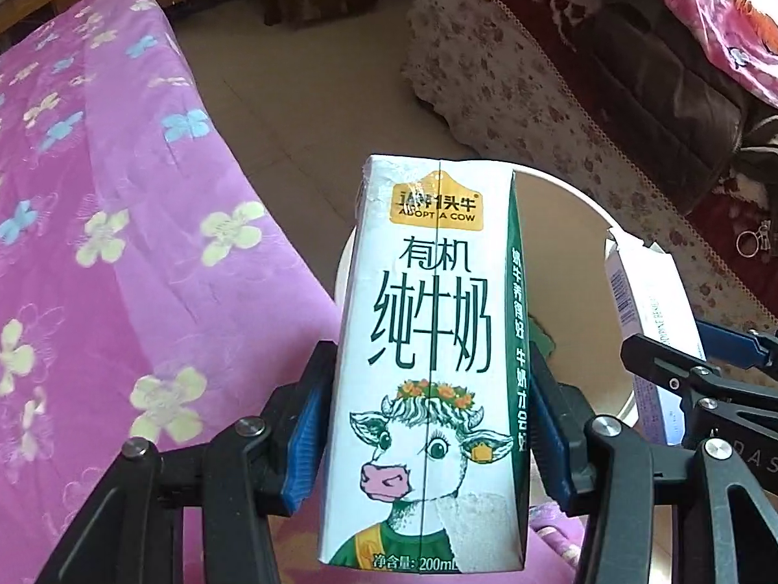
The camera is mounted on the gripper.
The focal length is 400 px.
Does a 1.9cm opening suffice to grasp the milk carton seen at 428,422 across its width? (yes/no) no
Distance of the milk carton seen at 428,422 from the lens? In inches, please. 3.3
